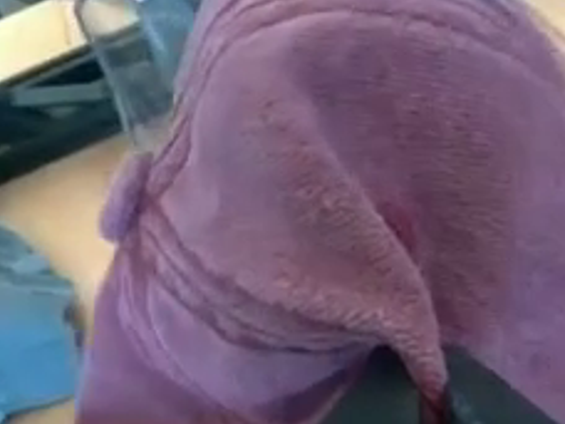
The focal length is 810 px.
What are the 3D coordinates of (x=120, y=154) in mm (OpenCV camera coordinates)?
(-90, -31, 468)

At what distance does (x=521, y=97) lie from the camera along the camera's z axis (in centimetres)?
11.8

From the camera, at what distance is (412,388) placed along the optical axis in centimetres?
8.9

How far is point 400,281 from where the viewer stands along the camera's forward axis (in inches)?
4.11

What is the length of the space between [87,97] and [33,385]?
0.618 feet

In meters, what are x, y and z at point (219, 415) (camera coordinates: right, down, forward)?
(-0.009, 0.030, 0.120)

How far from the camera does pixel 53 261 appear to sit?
426mm

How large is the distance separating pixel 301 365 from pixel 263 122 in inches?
1.37

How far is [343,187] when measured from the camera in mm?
111

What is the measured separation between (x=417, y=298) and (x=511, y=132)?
0.104 ft

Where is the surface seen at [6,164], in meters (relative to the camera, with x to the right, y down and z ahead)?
(-0.156, -0.026, 0.477)

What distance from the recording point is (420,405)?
0.086 m

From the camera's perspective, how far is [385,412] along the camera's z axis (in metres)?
0.081

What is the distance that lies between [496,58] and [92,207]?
13.95 inches

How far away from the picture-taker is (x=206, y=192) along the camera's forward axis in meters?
0.123

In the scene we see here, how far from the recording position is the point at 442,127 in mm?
117

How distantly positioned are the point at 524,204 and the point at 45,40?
503mm

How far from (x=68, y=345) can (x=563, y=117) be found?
0.267 m
